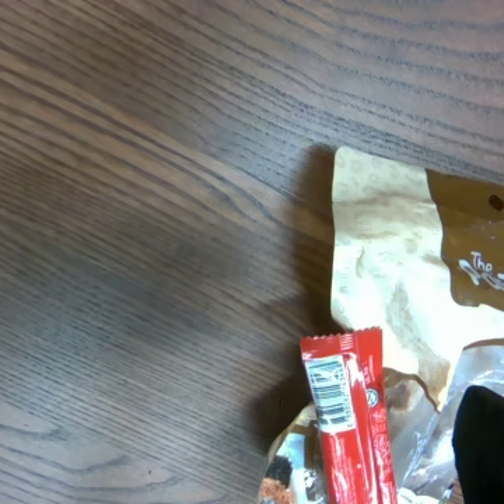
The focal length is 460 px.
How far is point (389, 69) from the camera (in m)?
0.206
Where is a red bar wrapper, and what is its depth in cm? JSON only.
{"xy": [340, 356], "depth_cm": 18.8}
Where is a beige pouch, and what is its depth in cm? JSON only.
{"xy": [471, 266], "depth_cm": 18.6}
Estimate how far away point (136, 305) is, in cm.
22.7
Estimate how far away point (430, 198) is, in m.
0.203
